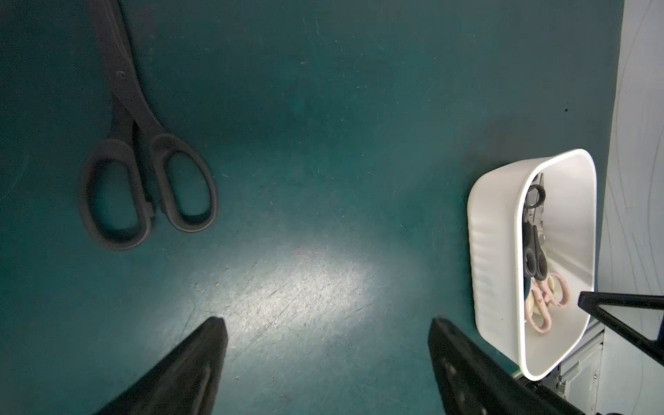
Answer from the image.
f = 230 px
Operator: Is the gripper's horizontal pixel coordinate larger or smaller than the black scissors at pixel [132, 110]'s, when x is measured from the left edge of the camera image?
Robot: larger
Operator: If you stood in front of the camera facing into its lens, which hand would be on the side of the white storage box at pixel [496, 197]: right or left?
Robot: left
